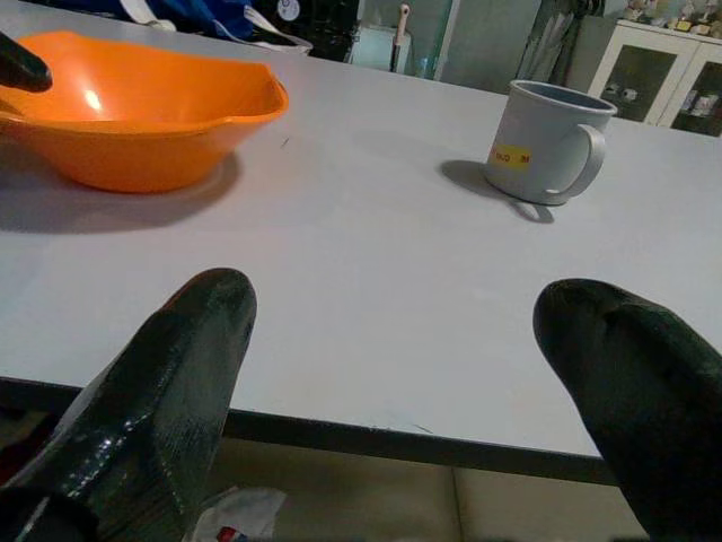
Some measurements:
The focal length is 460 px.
**Question:** Can you tell me whether the spot at pixel (x=305, y=138) or the spot at pixel (x=245, y=73) is closer to the camera?
**Answer:** spot at pixel (x=245, y=73)

**Question:** Along the viewing direction, how far away is the spot at pixel (x=314, y=324)? I need it in mm. Just the number.
**Answer:** 194

**Question:** So how far away from us is the spot at pixel (x=668, y=462) in this picture? I need it in mm. Just the number.
**Answer:** 68

**Question:** Depth estimate for the spot at pixel (x=458, y=312), please. I need it in mm. Just the number.
**Answer:** 218

**Question:** depth of the spot at pixel (x=100, y=87)
I need it in mm. Just the number.
**Answer:** 316

**Question:** How far does the spot at pixel (x=426, y=281) lie from the point of view of this shot? I need it in mm. Just the number.
**Answer:** 236

